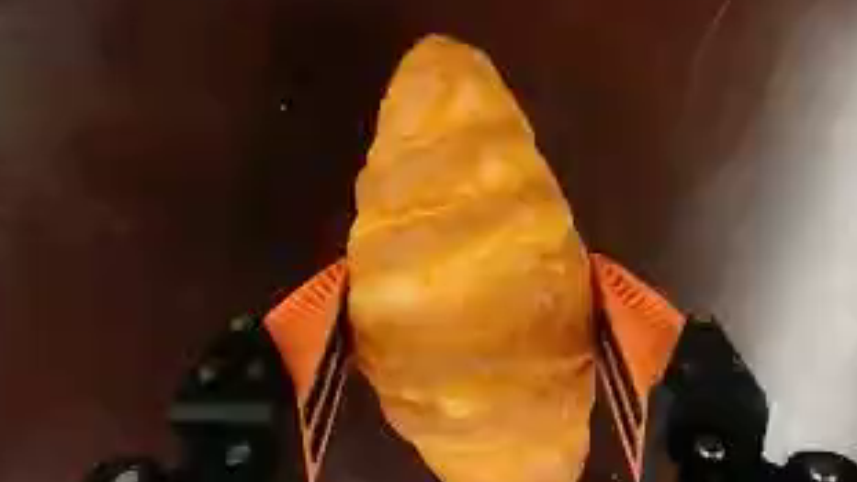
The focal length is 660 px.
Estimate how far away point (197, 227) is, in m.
0.214
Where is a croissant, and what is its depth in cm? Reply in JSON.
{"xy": [472, 293], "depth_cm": 15.8}
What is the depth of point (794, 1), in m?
0.221
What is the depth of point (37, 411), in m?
0.221
